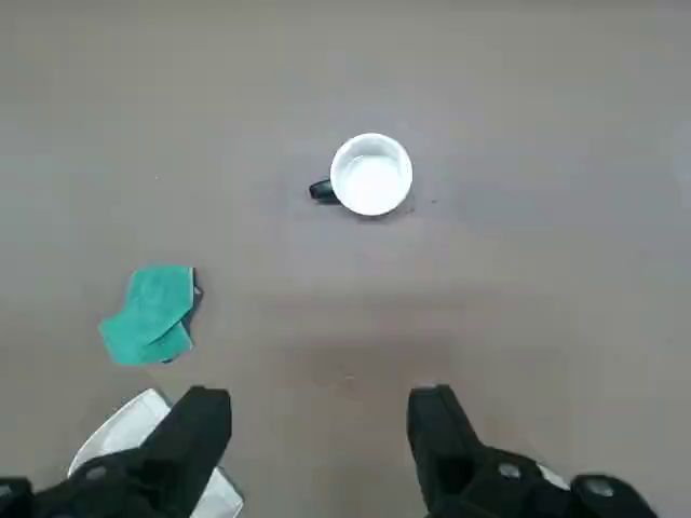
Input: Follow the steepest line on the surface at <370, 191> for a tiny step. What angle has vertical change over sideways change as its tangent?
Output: 1 deg.
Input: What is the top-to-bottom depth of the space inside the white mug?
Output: 8 cm.
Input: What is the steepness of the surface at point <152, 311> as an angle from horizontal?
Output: 18 deg.
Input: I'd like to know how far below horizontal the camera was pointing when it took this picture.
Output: 85 deg.
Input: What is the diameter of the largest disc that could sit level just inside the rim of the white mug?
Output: 8 cm.
